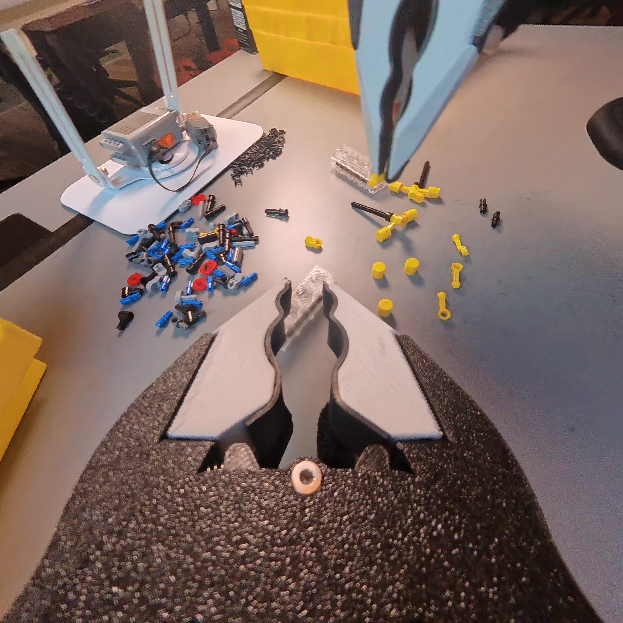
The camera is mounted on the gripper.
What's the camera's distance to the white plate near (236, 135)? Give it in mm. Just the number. 346
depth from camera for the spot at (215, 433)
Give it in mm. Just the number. 64
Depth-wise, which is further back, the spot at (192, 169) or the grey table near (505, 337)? spot at (192, 169)
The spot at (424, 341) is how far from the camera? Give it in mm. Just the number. 179
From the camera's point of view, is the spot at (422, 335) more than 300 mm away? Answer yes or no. No
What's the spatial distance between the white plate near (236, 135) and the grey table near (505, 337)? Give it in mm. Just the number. 380
